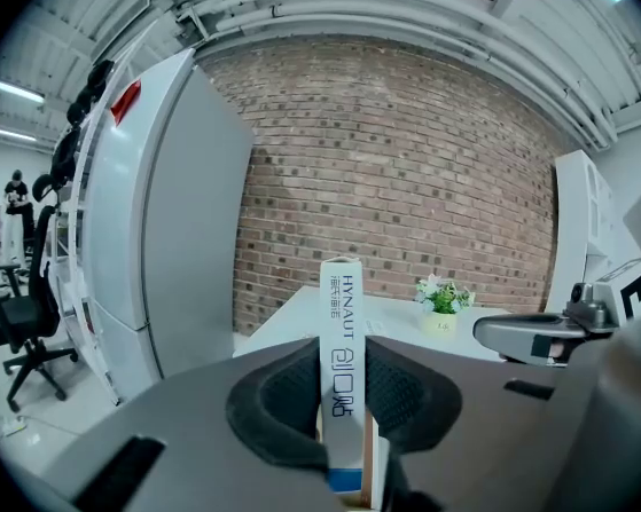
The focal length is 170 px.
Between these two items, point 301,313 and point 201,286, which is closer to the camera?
point 301,313

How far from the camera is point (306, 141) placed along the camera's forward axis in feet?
2.664

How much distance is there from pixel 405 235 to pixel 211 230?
88.2 cm

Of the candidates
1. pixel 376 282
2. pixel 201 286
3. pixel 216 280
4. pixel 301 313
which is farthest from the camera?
pixel 376 282

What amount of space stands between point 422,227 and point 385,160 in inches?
15.32

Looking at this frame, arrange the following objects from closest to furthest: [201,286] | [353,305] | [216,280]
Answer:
[353,305] → [201,286] → [216,280]

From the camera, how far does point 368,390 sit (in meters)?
0.079

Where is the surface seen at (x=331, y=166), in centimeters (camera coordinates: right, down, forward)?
(5.3, -45.1, 81.1)

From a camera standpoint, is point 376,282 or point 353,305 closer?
point 353,305

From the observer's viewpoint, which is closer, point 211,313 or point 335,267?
point 335,267

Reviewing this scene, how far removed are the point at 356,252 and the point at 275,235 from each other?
1.368ft

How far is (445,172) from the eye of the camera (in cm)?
73.6

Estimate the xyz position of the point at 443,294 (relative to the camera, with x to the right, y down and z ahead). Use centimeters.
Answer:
(36.9, 12.0, 44.4)

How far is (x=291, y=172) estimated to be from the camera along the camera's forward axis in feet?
2.747

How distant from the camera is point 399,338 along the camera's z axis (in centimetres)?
44.8

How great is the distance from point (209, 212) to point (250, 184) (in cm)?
33.4

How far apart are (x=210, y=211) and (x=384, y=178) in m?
0.802

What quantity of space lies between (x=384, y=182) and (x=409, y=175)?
0.143 meters

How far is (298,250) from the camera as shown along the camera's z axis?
87.0 cm

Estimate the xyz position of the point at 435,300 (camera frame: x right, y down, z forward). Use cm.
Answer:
(34.8, 13.8, 45.4)

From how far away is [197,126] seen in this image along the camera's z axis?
0.435m

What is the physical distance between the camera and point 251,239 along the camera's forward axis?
0.895m

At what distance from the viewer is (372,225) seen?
2.679 ft
